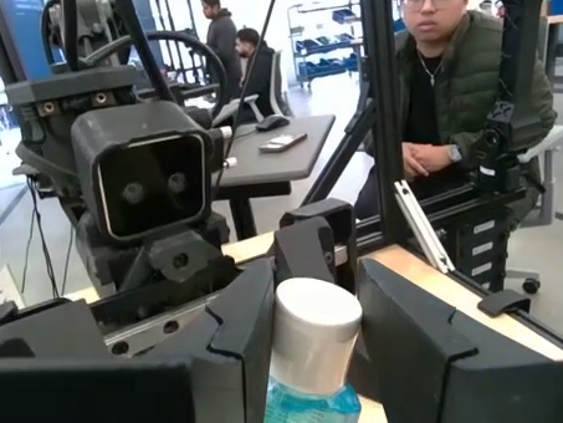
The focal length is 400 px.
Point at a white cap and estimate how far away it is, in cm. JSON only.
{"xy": [317, 309], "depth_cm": 9.4}
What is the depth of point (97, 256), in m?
0.171
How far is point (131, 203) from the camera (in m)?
0.164
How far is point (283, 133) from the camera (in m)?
1.197
